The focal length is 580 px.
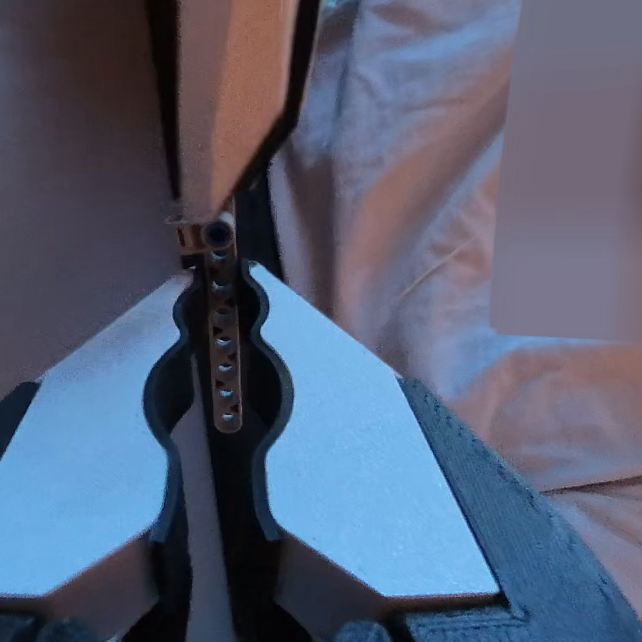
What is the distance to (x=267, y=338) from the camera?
0.11 metres

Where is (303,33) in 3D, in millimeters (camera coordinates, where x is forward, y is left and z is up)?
(137, 6, 68)

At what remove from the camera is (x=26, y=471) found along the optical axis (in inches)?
2.89

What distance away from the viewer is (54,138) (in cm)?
24.5

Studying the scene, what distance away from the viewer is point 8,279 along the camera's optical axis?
21.1cm

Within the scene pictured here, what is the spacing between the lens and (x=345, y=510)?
0.246 ft

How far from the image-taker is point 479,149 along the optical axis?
1.015 ft

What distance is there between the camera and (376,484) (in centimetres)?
7.9

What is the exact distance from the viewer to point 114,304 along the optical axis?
10.28 inches

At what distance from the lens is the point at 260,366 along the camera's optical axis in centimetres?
10.2

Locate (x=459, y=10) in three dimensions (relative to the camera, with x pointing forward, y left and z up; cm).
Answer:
(29.8, -6.3, 15.2)
